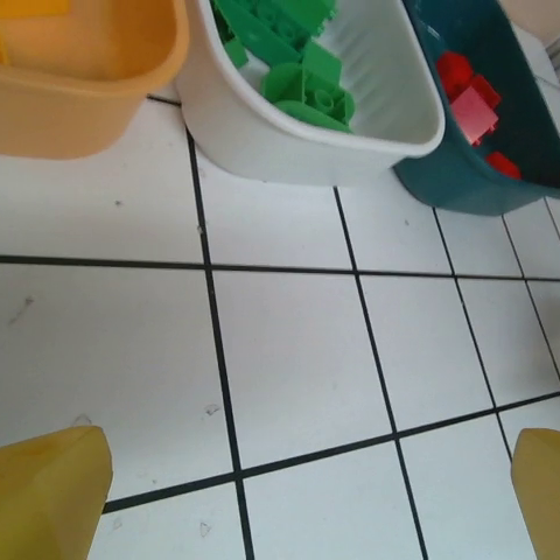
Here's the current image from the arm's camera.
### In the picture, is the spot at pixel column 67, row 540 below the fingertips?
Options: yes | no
yes

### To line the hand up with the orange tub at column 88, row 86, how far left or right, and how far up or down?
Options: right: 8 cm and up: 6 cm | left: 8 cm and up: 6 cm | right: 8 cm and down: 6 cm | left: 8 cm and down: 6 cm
left: 8 cm and up: 6 cm

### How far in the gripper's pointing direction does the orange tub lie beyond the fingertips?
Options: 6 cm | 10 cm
10 cm

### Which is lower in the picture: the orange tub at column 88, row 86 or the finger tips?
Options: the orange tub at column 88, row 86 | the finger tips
the finger tips

